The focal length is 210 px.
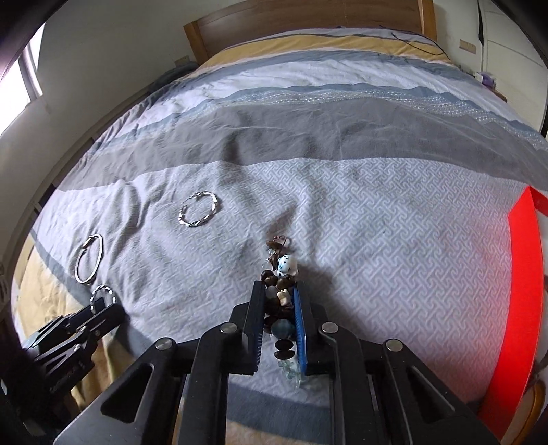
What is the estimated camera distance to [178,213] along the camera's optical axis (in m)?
0.182

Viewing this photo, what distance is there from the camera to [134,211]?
0.668 feet

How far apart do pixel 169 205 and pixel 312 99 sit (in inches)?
9.85

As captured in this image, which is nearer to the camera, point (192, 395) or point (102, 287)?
point (192, 395)

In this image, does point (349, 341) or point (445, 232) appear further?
point (445, 232)

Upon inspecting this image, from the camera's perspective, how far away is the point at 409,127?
0.182m

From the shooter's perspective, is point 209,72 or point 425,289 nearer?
point 425,289

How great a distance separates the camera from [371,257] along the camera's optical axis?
0.118 meters

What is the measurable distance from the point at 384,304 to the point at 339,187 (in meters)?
0.093

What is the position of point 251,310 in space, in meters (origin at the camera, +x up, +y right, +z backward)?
(-0.035, -0.012, -0.091)

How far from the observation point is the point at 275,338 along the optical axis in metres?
0.106

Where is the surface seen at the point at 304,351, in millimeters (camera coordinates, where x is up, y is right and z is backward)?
(-43, 9, -68)

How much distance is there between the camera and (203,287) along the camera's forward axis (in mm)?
133

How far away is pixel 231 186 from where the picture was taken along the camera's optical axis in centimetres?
18.5

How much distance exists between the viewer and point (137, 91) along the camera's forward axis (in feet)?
3.872

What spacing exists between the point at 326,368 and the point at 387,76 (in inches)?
20.46

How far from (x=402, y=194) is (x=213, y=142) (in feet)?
0.719
